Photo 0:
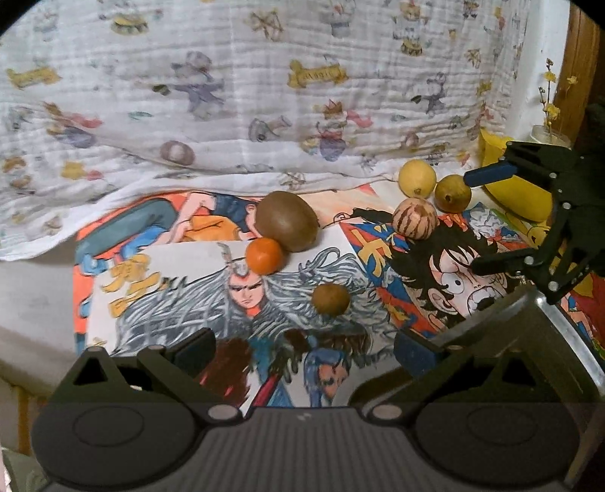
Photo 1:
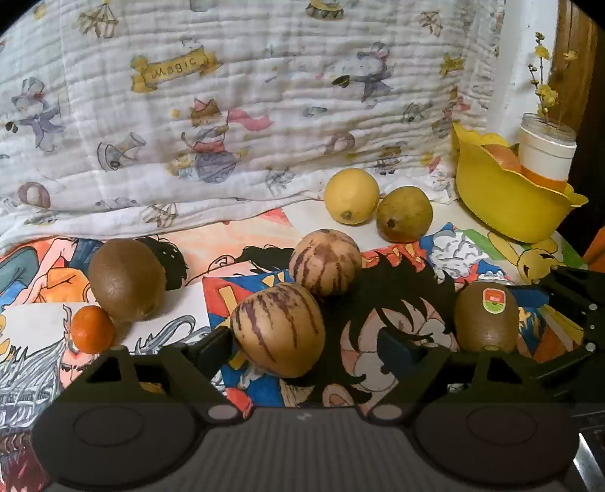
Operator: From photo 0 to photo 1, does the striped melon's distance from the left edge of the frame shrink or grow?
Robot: shrink
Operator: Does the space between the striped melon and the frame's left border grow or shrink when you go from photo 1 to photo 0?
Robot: grow
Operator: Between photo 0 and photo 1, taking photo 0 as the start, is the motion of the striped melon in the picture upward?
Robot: no
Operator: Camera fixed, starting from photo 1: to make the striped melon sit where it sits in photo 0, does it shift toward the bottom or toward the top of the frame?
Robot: toward the top
